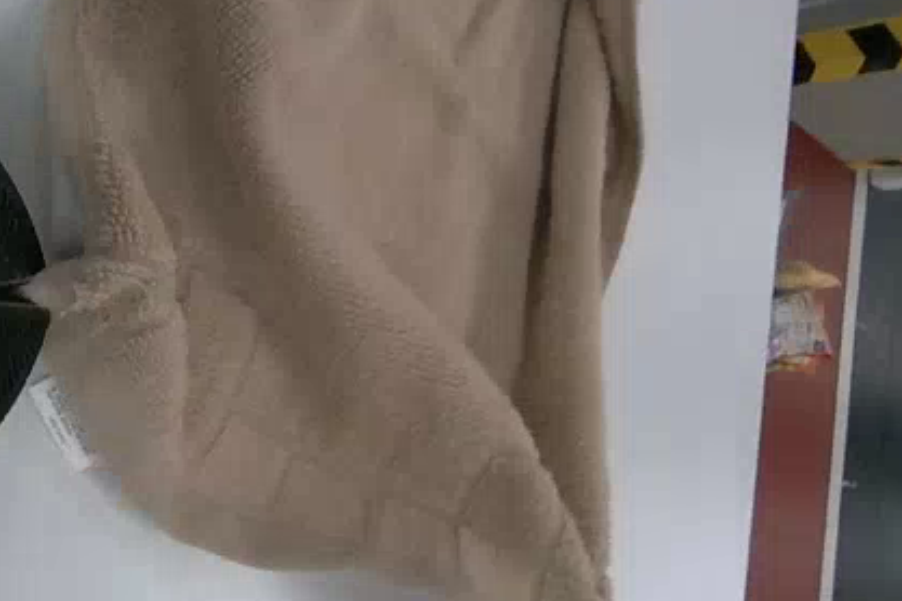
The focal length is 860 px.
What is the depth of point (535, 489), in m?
0.249
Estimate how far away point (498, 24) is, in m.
0.311
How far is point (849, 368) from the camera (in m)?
2.703
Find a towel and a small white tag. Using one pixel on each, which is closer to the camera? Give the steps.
Towel: at (342, 22), depth ≈ 26.3 cm
Small white tag: at (48, 396), depth ≈ 22.0 cm
Comparison: 22.0 < 26.3
Answer: small white tag
